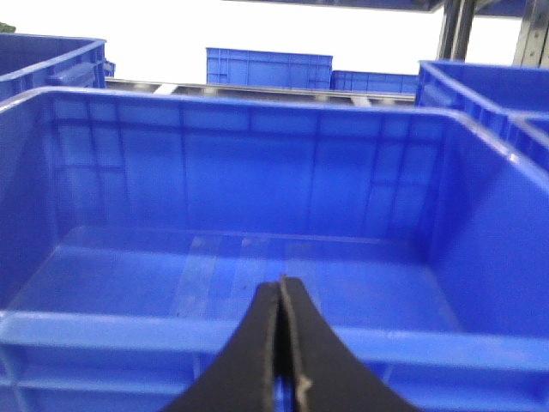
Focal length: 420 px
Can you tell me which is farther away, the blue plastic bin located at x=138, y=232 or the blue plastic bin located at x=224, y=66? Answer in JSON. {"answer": "blue plastic bin located at x=224, y=66"}
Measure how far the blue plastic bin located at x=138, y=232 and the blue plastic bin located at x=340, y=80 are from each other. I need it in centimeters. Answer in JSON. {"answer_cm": 123.9}
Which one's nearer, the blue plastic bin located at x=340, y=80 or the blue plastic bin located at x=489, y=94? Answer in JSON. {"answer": "blue plastic bin located at x=489, y=94"}
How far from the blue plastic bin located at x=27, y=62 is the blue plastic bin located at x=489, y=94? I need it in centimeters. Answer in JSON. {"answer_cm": 76.6}
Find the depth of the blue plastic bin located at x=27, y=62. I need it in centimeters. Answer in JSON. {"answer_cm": 69.8}
